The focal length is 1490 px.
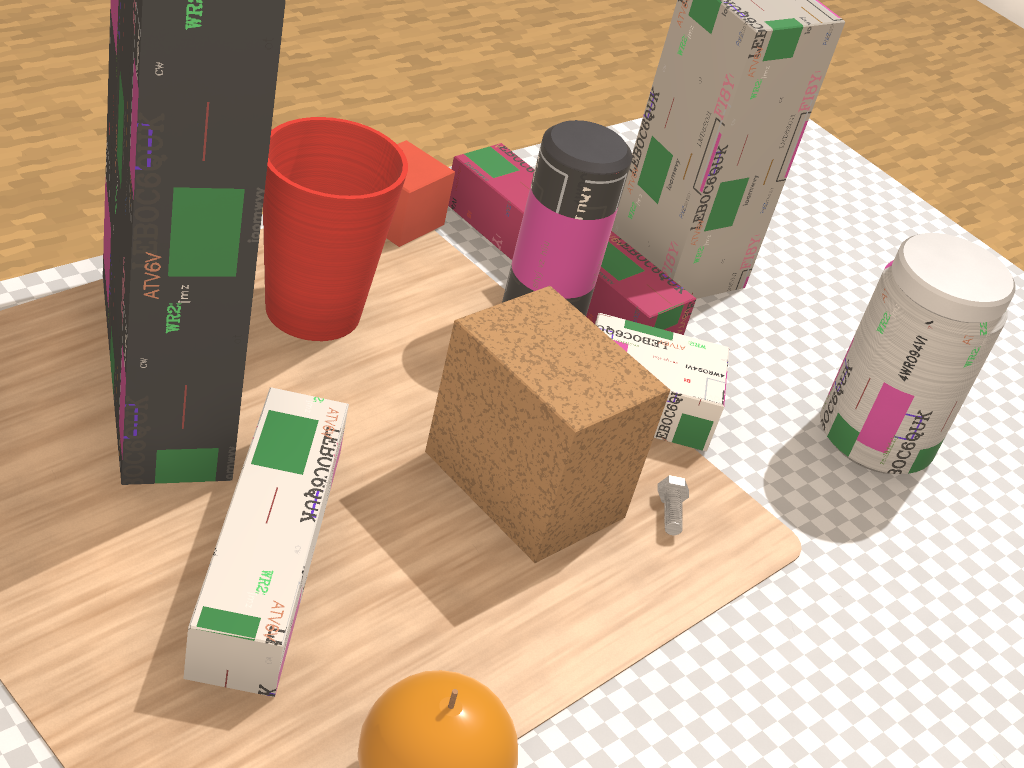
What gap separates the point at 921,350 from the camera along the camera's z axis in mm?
830

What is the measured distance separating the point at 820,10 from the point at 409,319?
309 mm

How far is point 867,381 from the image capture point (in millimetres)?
861

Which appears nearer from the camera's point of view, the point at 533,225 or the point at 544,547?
the point at 544,547

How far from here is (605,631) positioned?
0.754 m

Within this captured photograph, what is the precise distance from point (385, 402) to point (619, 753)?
0.254 m

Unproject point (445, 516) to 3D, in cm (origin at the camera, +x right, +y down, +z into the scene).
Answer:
(-3.5, 7.1, 79.3)

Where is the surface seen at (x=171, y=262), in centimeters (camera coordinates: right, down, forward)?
(-15.5, -5.5, 67.7)

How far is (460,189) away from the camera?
1002mm

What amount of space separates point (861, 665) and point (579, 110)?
217.2cm

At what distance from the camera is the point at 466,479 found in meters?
0.803

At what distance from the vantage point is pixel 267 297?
87.9cm

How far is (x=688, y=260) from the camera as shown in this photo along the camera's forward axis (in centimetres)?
96.0

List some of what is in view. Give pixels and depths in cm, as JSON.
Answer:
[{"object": "cup", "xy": [323, 228], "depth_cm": 81.6}, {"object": "bolt", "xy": [673, 501], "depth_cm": 82.0}]

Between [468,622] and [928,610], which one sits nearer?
[468,622]

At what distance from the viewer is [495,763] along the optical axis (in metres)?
0.617

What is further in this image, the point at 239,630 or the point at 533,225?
the point at 533,225

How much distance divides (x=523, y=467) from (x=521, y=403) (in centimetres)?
3.6
